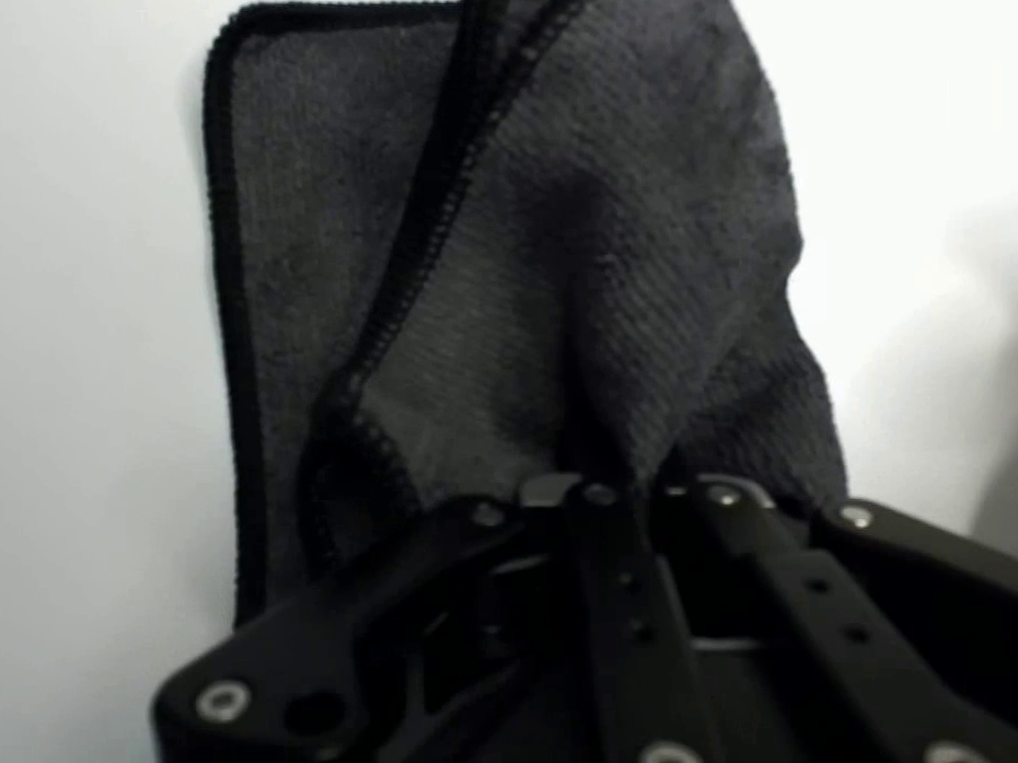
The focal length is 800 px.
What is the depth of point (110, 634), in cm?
16.5
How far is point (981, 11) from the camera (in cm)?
20.7
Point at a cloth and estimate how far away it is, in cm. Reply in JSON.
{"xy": [505, 219], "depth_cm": 14.1}
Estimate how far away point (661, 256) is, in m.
0.13
